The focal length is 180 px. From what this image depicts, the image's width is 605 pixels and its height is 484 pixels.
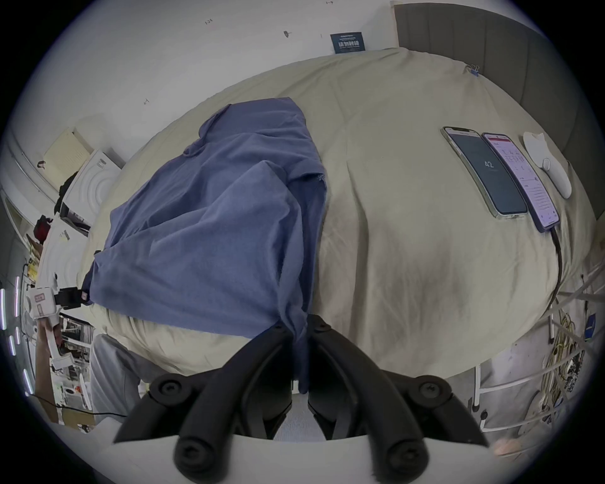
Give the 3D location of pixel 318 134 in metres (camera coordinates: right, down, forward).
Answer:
(0.021, -0.142, 0.209)

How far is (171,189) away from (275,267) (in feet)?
0.824

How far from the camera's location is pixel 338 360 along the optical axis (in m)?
0.061

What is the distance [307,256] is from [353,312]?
0.056 meters

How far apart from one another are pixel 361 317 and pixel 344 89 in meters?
0.379

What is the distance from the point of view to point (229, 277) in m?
0.151

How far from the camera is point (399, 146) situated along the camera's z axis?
168 mm

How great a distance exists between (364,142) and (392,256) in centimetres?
14.1

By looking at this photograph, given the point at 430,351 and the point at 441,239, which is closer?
the point at 430,351

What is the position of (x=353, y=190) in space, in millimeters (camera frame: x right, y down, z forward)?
(48, -48, 159)

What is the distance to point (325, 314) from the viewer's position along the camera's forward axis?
12.4cm

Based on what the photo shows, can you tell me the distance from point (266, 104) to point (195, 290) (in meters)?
0.323

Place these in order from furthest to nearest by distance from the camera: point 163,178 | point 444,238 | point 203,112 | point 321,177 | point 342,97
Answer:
point 203,112, point 163,178, point 342,97, point 321,177, point 444,238

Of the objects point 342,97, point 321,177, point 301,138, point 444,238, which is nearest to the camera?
point 444,238

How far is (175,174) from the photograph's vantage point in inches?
10.35

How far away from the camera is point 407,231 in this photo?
0.131 metres

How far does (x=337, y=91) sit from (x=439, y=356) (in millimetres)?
411

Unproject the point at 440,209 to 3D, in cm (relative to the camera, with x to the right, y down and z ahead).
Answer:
(12.4, -3.0, 12.9)

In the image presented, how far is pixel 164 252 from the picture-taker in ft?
0.576

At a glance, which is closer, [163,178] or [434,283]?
[434,283]

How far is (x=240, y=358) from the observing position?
0.203 feet

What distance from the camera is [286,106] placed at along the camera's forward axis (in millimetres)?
252
